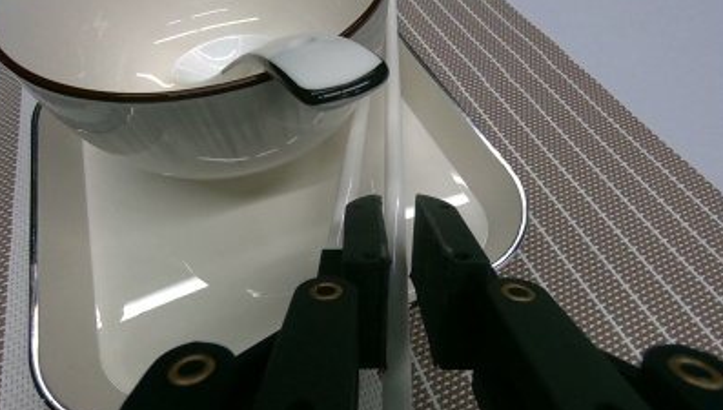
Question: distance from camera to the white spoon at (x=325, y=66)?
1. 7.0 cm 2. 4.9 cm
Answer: 1

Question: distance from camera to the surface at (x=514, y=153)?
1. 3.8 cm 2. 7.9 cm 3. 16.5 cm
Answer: 3

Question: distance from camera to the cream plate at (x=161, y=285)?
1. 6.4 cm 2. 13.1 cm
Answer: 2

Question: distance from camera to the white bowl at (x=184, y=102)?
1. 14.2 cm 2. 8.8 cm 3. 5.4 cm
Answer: 2

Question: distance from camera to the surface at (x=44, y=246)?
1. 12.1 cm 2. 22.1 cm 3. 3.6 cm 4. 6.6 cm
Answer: 1

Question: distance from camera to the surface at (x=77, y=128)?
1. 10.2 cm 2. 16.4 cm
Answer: 1

